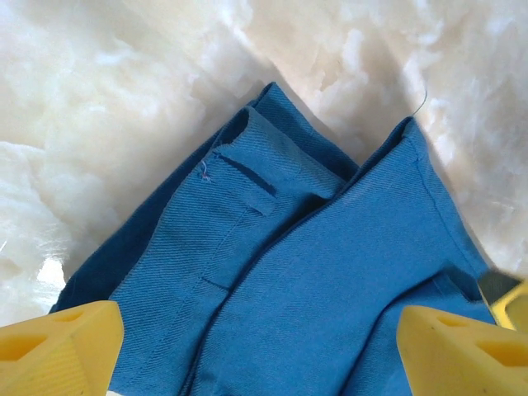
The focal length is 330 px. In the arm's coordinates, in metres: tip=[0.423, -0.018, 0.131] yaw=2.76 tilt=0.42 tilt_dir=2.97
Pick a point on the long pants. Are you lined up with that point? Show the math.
Long pants: pixel (330, 272)
Spot straight below the gripper: (195, 213)
Error right in the image ≈ 0.097 m
Error up in the image ≈ -0.068 m
Image right, in the arm's axes = (cos(yaw), sin(yaw)) = (cos(2.76), sin(2.76)) = (-0.928, 0.372)
Image up, in the arm's axes = (-sin(yaw), cos(yaw)) = (-0.372, -0.928)
Move = error right × image right + error up × image up = 0.097 × (-0.928, 0.372) + (-0.068) × (-0.372, -0.928) = (-0.065, 0.099) m
Target = tip + move = (0.423, -0.018) + (-0.065, 0.099) = (0.358, 0.081) m
Length of the move = √((-0.065)² + 0.099²) = 0.118 m
Lined up (within 0.02 m)? 0.118 ≥ 0.02, so no
